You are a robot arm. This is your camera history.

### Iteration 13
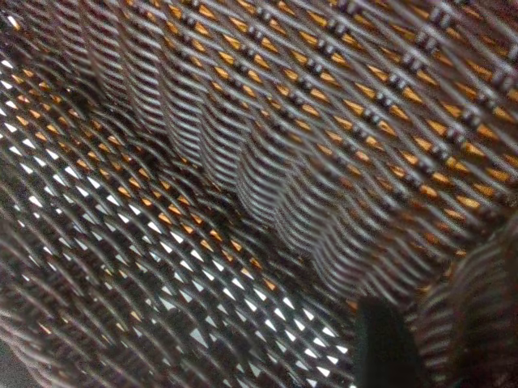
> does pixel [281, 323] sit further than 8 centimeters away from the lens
Yep.

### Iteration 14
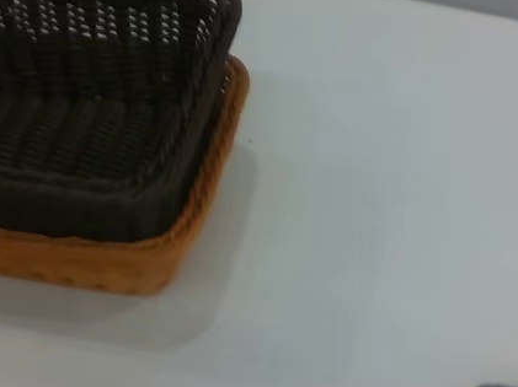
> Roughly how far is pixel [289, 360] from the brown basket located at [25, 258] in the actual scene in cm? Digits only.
18.1
